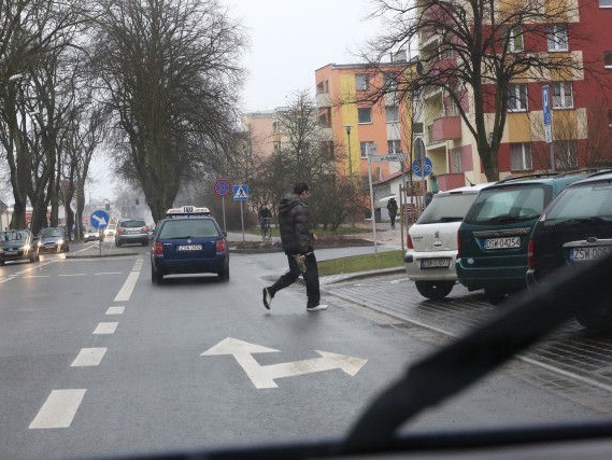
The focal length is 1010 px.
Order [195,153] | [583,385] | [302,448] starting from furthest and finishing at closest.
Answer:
[195,153], [583,385], [302,448]

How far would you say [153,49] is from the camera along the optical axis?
51353 mm

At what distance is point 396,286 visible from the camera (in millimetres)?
17558

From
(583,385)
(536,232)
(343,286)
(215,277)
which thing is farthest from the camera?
(215,277)

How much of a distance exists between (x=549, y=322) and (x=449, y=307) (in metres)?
12.4

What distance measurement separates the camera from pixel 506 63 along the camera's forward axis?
2951 centimetres

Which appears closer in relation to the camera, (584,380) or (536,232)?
(584,380)

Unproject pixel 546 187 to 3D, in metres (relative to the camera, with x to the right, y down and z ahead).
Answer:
(2.97, -0.52, 12.45)

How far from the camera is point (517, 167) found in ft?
176

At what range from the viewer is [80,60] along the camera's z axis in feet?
159

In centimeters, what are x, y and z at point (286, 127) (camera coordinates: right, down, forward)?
(-129, -679, 6706)

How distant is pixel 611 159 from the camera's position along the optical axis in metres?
40.9

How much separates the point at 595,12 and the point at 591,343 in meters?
46.8

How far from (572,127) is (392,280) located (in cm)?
2408

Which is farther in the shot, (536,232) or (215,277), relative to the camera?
(215,277)

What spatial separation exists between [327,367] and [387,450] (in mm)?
7285

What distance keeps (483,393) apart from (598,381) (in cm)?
84

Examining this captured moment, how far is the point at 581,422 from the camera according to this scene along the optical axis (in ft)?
5.44

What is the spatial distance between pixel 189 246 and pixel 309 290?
797cm

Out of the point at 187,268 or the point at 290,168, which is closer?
the point at 187,268

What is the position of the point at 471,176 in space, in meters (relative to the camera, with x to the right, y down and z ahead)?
(9.27, -3.01, 56.53)

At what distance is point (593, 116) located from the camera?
136 feet

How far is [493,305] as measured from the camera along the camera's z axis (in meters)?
13.2
